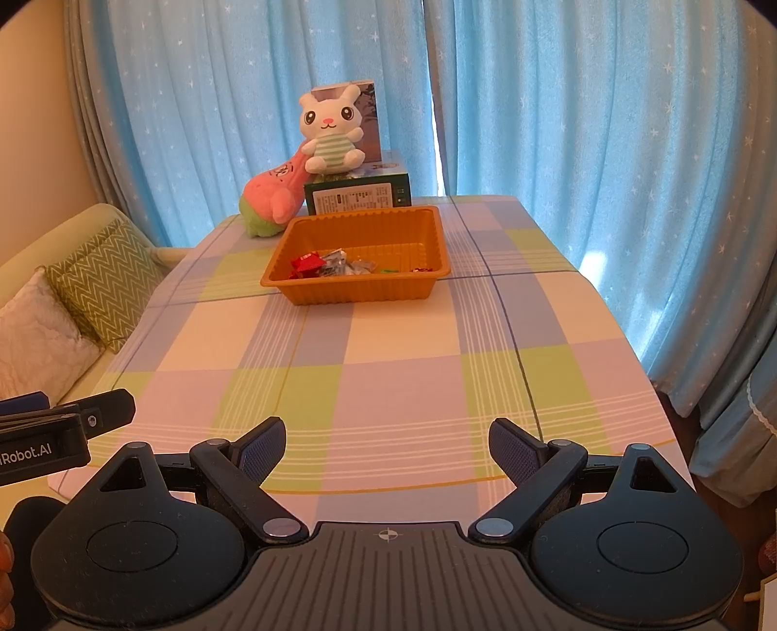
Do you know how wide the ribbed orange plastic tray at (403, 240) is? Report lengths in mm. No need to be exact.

273

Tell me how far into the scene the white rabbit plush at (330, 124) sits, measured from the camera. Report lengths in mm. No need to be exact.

609

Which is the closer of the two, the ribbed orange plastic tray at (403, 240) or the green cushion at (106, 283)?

ribbed orange plastic tray

